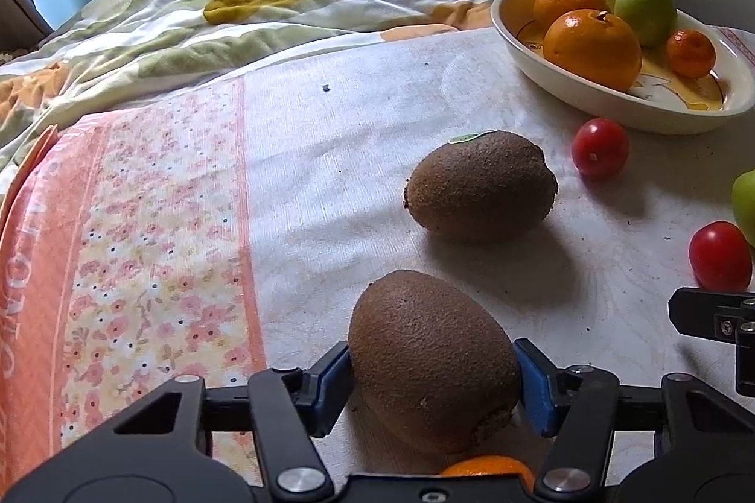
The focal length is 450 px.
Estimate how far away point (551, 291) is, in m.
0.186
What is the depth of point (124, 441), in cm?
6.1
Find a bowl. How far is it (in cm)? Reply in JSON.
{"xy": [728, 84], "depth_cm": 27.1}
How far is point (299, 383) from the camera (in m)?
0.107
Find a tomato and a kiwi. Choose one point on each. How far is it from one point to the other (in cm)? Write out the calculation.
Tomato: at (720, 261), depth ≈ 17.2 cm
Kiwi: at (436, 367), depth ≈ 12.2 cm
Offset across the image ≈ 13.0 cm
Depth offset = 17.2 − 12.2 = 5.0 cm
Straight-line distance = √(offset across the image² + depth offset²) = √(13.0² + 5.0²) = 13.9 cm
